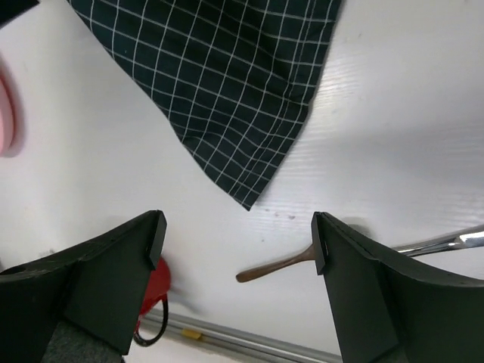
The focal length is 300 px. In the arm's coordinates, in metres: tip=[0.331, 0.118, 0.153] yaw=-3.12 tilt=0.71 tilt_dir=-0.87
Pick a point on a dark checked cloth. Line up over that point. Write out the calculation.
Dark checked cloth: at (231, 68)
Where the gripper would land: (316, 155)
Offset right in the picture ≈ -0.066 m
Offset up in the picture ≈ 0.072 m
Picture right, in the arm's axes = (cos(yaw), sin(yaw)) = (cos(-3.12), sin(-3.12)) = (-1.000, -0.022)
Picture up, in the arm's axes = (-sin(yaw), cos(yaw)) = (0.022, -1.000)
Move = offset right × picture right + offset up × picture up = -0.066 × (-1.000, -0.022) + 0.072 × (0.022, -1.000) = (0.068, -0.071) m
New position = tip + move = (0.331, 0.118) + (0.068, -0.071) = (0.399, 0.047) m
Length of the move = √(0.068² + (-0.071)²) = 0.098 m
Lined up before moving (within 0.02 m)? 0.098 ≥ 0.02, so no
